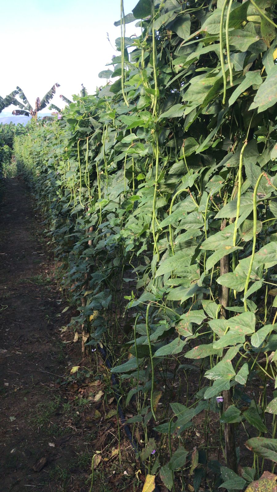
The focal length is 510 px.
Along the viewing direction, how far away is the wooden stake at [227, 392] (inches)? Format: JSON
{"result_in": 59.6}
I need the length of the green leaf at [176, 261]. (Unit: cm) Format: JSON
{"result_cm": 13.8}
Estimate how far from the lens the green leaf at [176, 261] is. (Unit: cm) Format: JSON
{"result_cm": 150.2}
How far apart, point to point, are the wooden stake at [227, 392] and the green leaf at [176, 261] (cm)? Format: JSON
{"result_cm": 42.2}
